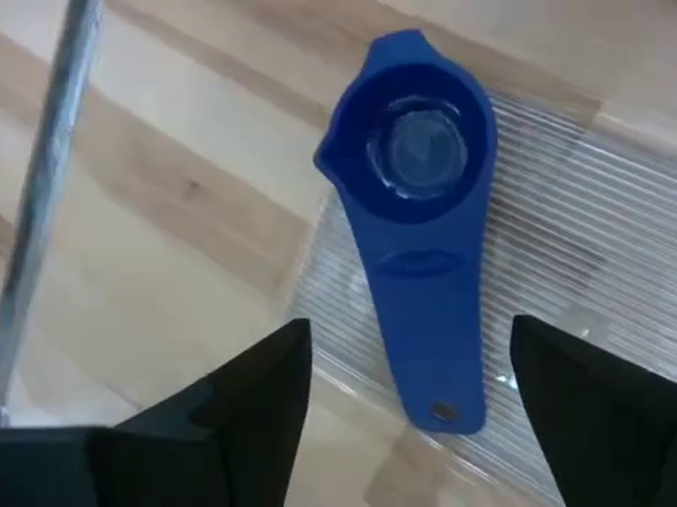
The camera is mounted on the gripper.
(1) Using depth, how far is pixel (639, 54) from pixel (131, 140) in centimeters?
Solution: approx 22.5 cm
(2) Using depth, how far is pixel (371, 162) from pixel (133, 399) in centimeters?
Solution: approx 18.5 cm
(3) Using depth, how far is pixel (318, 35) from pixel (367, 134) in centimeters?
Solution: approx 5.8 cm
(4) Tell me: pixel (318, 35) or pixel (639, 54), which is nearer the camera?
Solution: Pixel (639, 54) is closer to the camera.
(5) Check if pixel (371, 162) is closer to camera than pixel (131, 140).
Solution: Yes
